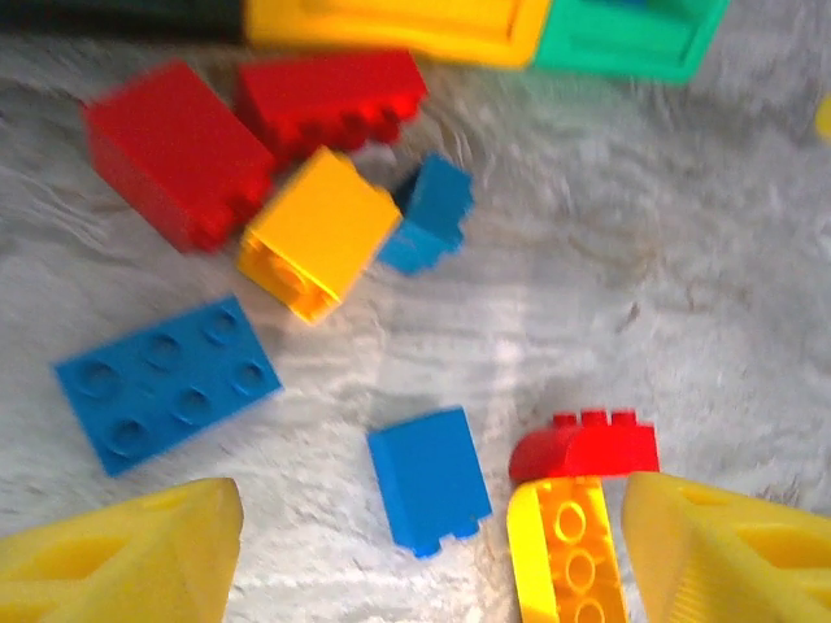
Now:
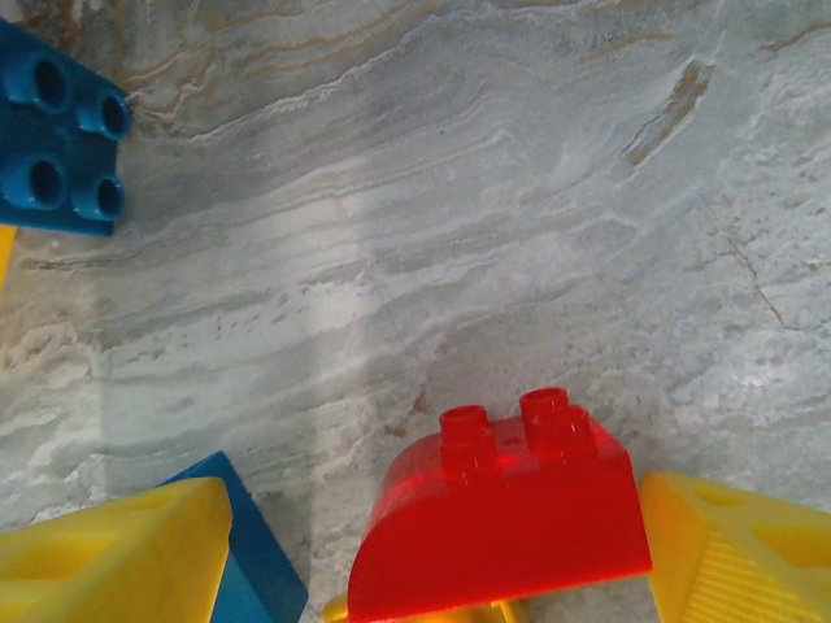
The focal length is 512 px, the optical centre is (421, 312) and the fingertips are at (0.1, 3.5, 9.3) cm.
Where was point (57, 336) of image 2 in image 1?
[366, 317]
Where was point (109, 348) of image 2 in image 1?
[394, 335]
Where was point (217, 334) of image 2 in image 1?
[450, 346]
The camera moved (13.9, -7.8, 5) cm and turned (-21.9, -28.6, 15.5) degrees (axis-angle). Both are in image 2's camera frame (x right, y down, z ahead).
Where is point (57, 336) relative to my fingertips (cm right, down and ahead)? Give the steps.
Match in image 1: (366, 317)
Lens distortion: small
Corrected for the turn = (366, 317) rotated by (21.9, 28.6, -15.5) degrees = (612, 81)
Parallax in x = 612 - 57 = 555 px
Pixels from centre = 612 - 421 = 191 px
Depth = (focal length · move right - pixels from centre · move ahead) / parallax = (512 · 13.9 - 191 · 5) / 555 = (7116.8 - 955) / 555 = 6161.8 / 555 = 11.1 cm
Right of the camera = (x - centre x) · depth / focal length = (57 - 421) · 11.1 / 512 = -7.9 cm
Down from the camera = (y - centre y) · depth / focal length = (336 - 312) · 11.1 / 512 = 0.5 cm
From the fingertips = (right, down, depth) - fingertips = (-7.9, 0.5, 11.1) - (0.1, 3.5, 9.3) = (-8.0, -3.0, 1.8) cm
Between the fingers? no
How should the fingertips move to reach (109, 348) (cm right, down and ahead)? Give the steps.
Match in image 1: (394, 335)
Lens distortion: small
Corrected for the turn = (394, 335) rotated by (21.9, 28.6, -15.5) degrees = (651, 89)
Parallax in x = 651 - 109 = 542 px
Pixels from centre = 651 - 421 = 230 px
Depth = (focal length · move right - pixels from centre · move ahead) / parallax = (512 · 13.9 - 230 · 5) / 542 = (7116.8 - 1150) / 542 = 5966.8 / 542 = 11.0 cm
Right of the camera = (x - centre x) · depth / focal length = (109 - 421) · 11.0 / 512 = -6.7 cm
Down from the camera = (y - centre y) · depth / focal length = (348 - 312) · 11.0 / 512 = 0.8 cm
From the fingertips = (right, down, depth) - fingertips = (-6.7, 0.8, 11.0) - (0.1, 3.5, 9.3) = (-6.8, -2.7, 1.7) cm
Between the fingers? no
